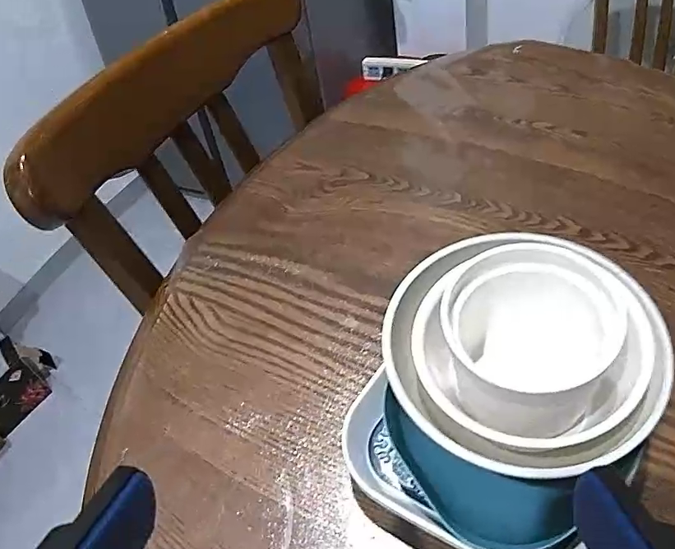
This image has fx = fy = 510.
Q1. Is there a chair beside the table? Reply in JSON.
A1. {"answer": "yes"}

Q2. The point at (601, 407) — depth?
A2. roughly 18.4 cm

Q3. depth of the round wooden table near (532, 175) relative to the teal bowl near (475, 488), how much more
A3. roughly 21.8 cm

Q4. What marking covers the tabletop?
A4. Wavy wood grain

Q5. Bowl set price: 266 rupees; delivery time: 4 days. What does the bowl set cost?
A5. The bowl set costs 266 rupees.

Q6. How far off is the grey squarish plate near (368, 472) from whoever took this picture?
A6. roughly 22.5 cm

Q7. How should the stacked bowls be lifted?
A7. Grip the outermost bowl firmly and keep it level so the inner ones don't slide out.

